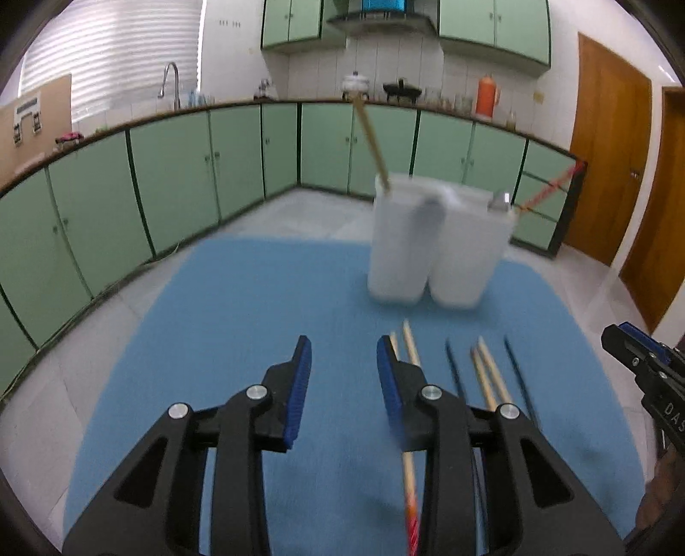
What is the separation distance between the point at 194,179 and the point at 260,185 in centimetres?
59.0

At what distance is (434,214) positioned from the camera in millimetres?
221

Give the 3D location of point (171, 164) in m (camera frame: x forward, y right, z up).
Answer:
(1.027, -0.879, 0.594)

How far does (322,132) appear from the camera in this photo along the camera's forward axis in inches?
70.88

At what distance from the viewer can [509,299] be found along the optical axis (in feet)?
1.006

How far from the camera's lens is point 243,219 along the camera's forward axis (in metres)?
1.640

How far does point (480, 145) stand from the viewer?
53.22 inches

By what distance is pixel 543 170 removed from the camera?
1.216 metres

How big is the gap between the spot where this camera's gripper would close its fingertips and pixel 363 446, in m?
0.092

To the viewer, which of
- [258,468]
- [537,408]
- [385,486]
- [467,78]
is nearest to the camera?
[258,468]

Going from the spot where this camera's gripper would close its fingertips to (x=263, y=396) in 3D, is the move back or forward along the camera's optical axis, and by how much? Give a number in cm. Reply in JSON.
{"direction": "back", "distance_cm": 5.7}

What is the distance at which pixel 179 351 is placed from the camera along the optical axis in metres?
0.214

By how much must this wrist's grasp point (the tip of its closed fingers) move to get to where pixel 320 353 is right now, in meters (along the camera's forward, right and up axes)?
(0.101, -0.022, -0.030)

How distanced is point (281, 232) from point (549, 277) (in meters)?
1.717

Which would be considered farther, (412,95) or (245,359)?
(412,95)

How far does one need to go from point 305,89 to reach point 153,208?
6.538ft

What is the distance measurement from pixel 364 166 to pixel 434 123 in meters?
0.617

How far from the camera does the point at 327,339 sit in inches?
9.63

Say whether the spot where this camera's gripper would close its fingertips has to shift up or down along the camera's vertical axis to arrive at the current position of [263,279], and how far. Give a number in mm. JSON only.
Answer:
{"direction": "up", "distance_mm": 37}

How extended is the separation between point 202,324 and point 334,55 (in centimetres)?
268.4

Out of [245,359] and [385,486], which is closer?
[385,486]

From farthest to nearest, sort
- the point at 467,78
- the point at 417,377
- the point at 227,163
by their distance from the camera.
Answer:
the point at 467,78 > the point at 227,163 > the point at 417,377

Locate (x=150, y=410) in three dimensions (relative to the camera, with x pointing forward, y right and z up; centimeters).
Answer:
(15.9, -16.6, -11.1)

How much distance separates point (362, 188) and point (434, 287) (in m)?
1.788

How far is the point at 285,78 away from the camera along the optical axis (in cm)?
207.8

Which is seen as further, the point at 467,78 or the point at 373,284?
the point at 467,78

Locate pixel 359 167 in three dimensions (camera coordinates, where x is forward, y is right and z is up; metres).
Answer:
(1.843, 0.114, 0.849)
